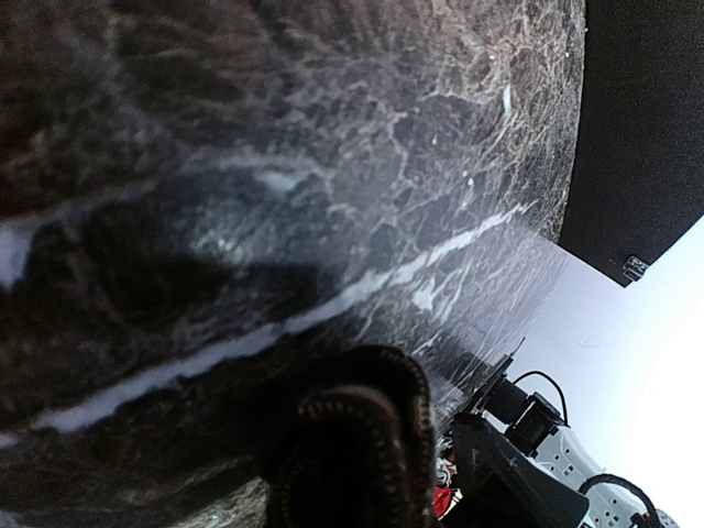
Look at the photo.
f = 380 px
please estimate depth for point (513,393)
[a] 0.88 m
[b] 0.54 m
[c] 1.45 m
b
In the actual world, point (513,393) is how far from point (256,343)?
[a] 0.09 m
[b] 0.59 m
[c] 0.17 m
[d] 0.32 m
b
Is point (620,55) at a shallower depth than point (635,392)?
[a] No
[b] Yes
b
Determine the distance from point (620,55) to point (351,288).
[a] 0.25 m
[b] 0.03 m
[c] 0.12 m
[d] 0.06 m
c
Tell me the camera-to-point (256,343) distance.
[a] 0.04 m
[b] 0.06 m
b
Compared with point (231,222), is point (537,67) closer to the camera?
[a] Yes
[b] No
b
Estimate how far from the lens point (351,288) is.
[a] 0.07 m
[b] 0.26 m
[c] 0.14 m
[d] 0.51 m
a
